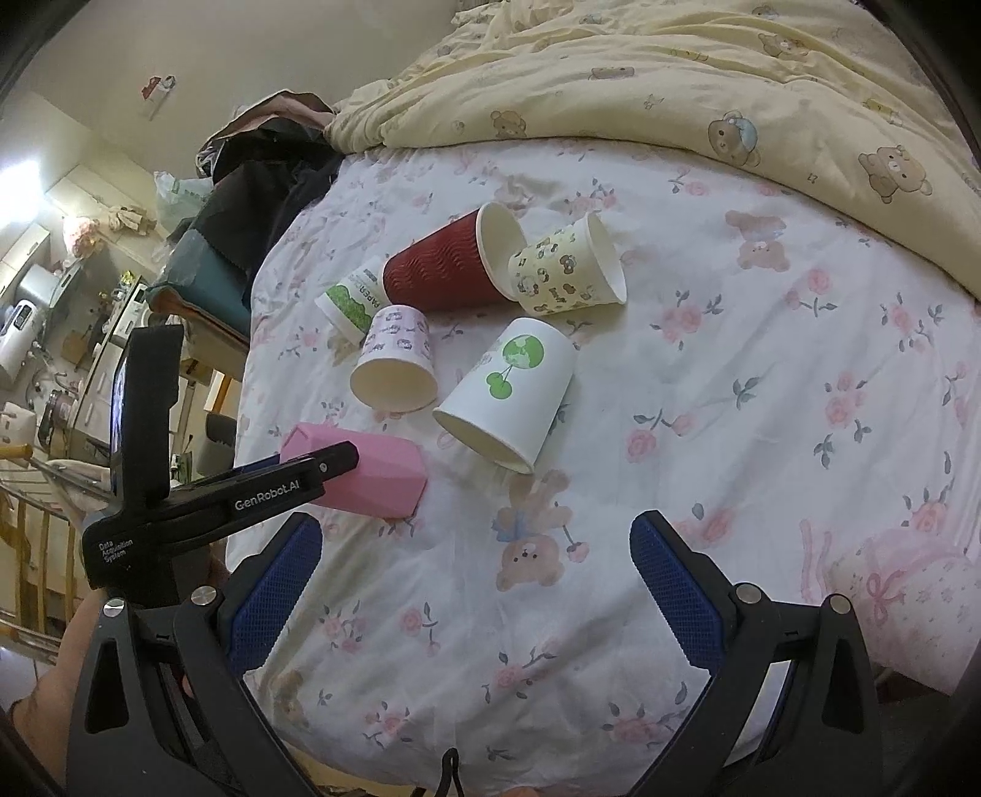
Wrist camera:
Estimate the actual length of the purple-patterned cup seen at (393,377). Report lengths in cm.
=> Roughly 9.0 cm.
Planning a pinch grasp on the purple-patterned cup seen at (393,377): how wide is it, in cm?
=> Roughly 5.8 cm.
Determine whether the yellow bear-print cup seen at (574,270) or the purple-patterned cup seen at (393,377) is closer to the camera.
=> The yellow bear-print cup.
